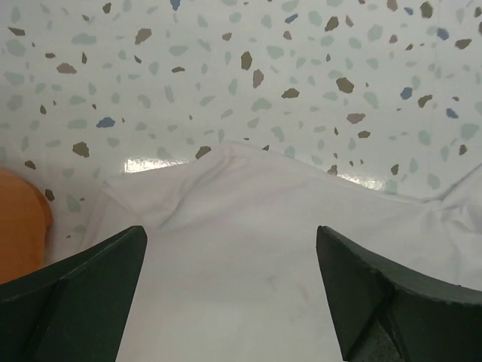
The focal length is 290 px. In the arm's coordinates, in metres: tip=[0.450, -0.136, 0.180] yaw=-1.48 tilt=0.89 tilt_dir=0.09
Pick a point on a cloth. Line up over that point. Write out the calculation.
Cloth: pixel (230, 290)
Where the gripper would land: (234, 213)
Offset right in the picture ≈ -0.004 m
Offset up in the picture ≈ -0.083 m
Picture right, in the arm's axes = (cos(yaw), sin(yaw)) = (cos(-1.48), sin(-1.48)) = (0.091, -0.996)
Picture up, in the arm's axes = (-sin(yaw), cos(yaw)) = (0.996, 0.091)
Move = offset right × picture right + offset up × picture up = -0.004 × (0.091, -0.996) + (-0.083) × (0.996, 0.091) = (-0.083, -0.004) m
New position = tip + move = (0.450, -0.136) + (-0.083, -0.004) = (0.367, -0.140) m
Distance to move = √((-0.083)² + (-0.004)²) = 0.083 m
Lined up already (within 0.02 m)? 0.083 ≥ 0.02, so no
